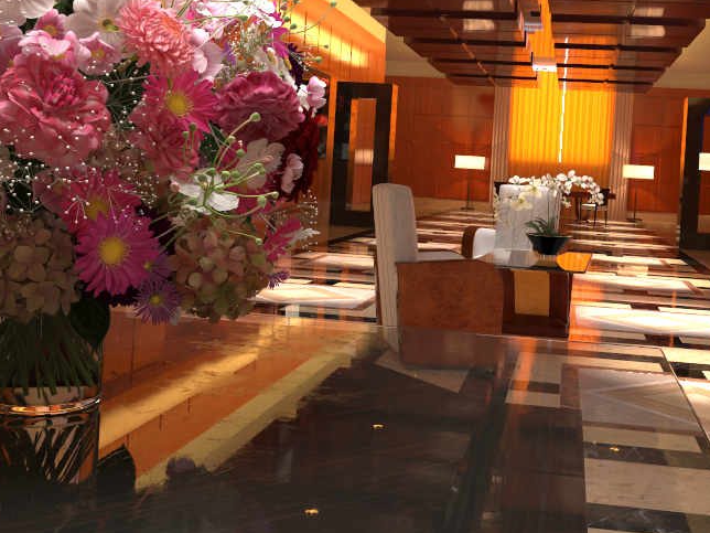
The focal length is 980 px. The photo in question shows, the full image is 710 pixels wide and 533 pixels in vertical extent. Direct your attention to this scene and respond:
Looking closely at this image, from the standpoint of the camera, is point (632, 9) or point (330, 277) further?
point (632, 9)

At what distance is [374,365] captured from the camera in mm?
1526

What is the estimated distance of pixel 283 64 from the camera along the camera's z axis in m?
1.19

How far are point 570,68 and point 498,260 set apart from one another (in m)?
14.1

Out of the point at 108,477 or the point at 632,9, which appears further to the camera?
the point at 632,9

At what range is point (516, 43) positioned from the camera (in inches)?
653

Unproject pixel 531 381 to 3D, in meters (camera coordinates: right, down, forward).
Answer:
(0.26, 0.17, 1.47)

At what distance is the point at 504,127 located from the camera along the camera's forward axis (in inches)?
1078

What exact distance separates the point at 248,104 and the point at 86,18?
0.60 feet

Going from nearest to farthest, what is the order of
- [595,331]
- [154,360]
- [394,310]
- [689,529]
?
[689,529] → [154,360] → [394,310] → [595,331]

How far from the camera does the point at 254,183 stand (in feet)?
3.65

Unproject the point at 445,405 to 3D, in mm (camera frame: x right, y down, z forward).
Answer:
(120, 181, 1293)

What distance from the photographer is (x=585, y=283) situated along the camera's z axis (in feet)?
32.3

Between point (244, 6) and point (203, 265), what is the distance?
303mm

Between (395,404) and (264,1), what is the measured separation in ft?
1.78

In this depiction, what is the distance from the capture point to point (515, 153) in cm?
2746

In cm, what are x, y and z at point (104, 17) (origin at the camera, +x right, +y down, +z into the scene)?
(-25, -25, 97)

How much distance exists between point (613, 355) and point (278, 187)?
83 cm

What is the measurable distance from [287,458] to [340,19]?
17.0 meters

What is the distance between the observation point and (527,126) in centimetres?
2733

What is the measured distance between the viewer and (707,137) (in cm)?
2636

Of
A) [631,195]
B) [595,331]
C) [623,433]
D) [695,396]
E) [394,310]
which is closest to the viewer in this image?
[623,433]

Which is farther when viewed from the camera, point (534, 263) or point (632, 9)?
point (632, 9)
